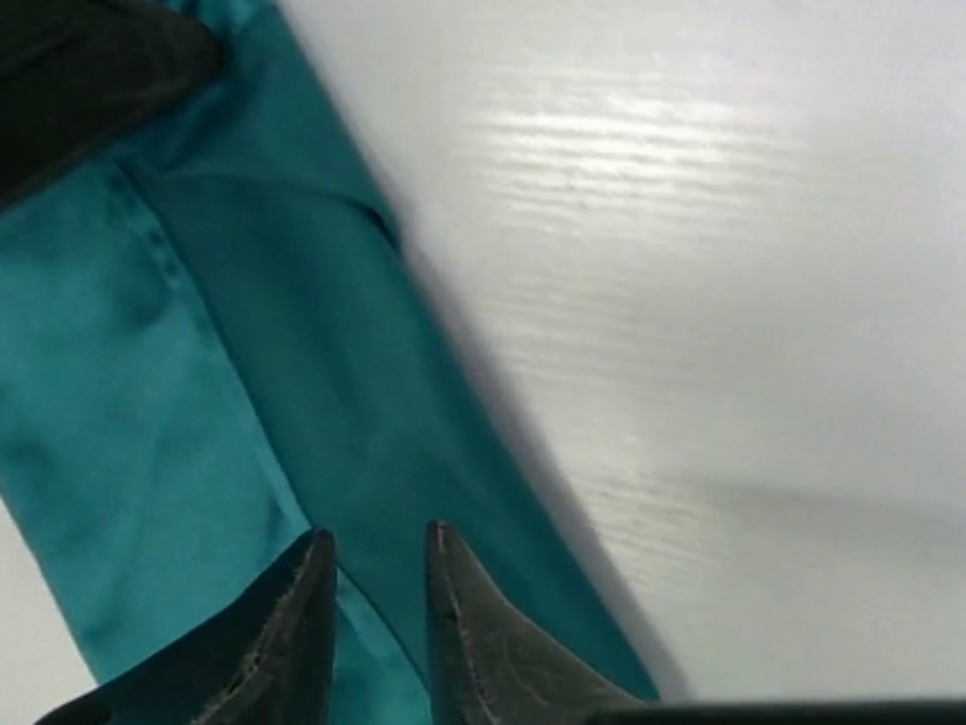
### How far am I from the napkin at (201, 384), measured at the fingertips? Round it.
Around 12cm.

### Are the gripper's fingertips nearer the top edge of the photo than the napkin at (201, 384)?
No.

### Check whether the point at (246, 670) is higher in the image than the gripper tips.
No.

